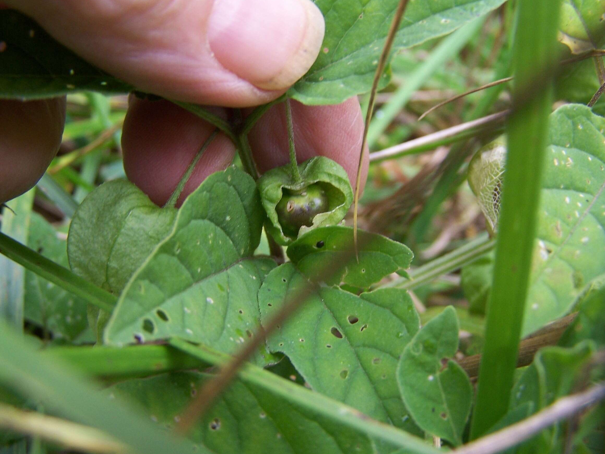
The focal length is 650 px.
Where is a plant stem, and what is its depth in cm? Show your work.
Position in the image: (442, 137)
Endpoints: (370, 159), (509, 113)
Span in the image = √((509 - 370)² + (159 - 113)²) = 146 px
Physical span ≈ 3.3 cm
Depth = focal length · physical span / span in the image = 650 · 3.3 / 146 = 14.7 cm
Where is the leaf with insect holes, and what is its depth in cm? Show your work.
Position in the image: (200, 271)
Endpoints: (156, 339), (254, 181)
Span in the image = √((254 - 156)² + (339 - 181)²) = 186 px
Physical span ≈ 2.7 cm
Depth = focal length · physical span / span in the image = 650 · 2.7 / 186 = 9.4 cm
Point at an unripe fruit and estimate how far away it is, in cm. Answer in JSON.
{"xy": [301, 208], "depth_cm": 10.7}
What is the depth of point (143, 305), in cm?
8.2
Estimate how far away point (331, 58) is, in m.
0.105
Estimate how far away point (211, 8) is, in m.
0.105
